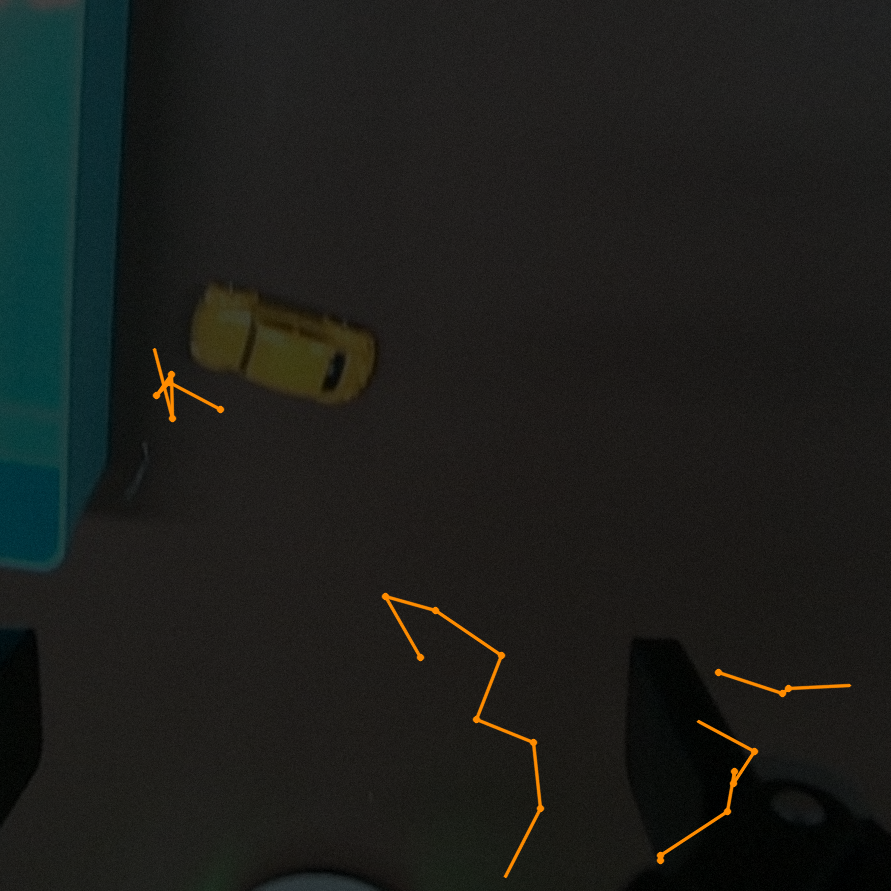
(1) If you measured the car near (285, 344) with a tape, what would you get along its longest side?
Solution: ~11 centimeters
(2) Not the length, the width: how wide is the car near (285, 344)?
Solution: ~5 centimeters
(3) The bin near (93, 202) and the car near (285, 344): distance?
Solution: ~13 centimeters
